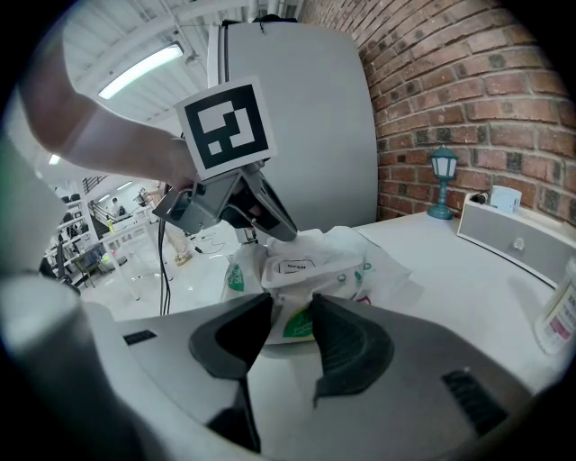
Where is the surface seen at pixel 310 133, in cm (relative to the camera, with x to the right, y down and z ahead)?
(5.8, -29.2, 36.6)

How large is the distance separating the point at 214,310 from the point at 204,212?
0.279 feet

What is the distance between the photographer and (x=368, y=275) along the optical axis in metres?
0.116

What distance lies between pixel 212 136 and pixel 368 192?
530 mm

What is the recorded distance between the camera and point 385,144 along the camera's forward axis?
17.04 inches

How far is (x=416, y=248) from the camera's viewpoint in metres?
0.174

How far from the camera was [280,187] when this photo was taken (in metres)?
0.405

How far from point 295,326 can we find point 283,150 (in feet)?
1.358

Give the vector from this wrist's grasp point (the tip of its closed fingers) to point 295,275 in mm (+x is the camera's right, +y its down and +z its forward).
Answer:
(10, -9, 18)

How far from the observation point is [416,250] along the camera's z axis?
170 mm

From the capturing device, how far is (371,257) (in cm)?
12.8

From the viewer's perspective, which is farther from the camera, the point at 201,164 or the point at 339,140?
the point at 339,140

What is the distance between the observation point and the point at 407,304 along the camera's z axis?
100 millimetres

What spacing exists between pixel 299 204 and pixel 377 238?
264mm

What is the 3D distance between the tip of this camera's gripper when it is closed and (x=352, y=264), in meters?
0.071

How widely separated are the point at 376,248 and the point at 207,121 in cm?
18.9

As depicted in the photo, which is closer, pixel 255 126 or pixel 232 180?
pixel 255 126

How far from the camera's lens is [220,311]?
0.067m

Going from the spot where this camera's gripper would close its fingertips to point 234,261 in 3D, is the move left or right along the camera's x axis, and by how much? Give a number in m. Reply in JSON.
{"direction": "left", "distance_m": 0.060}

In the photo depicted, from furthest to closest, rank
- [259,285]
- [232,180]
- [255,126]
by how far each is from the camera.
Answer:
[259,285] > [232,180] > [255,126]

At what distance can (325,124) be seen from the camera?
36.2 cm

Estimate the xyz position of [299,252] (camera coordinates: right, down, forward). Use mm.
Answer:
(8, 28, 157)

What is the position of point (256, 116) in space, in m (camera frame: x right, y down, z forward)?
(-0.024, -0.077, 0.077)

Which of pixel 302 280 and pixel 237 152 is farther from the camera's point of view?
pixel 302 280

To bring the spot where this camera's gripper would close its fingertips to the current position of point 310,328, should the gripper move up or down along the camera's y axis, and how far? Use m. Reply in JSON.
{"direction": "down", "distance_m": 0.030}

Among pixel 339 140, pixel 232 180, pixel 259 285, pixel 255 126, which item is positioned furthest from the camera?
pixel 339 140

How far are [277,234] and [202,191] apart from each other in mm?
98
